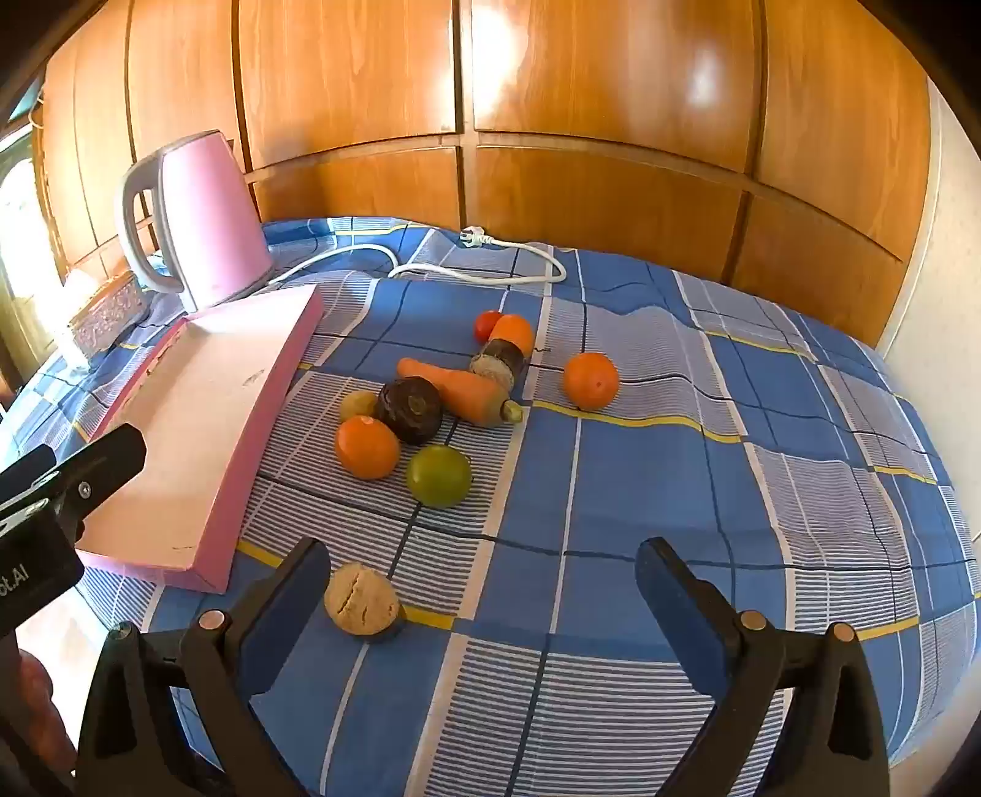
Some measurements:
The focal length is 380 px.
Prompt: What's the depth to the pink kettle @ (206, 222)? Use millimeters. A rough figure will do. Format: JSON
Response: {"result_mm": 303}

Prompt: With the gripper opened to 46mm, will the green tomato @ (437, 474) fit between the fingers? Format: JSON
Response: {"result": true}

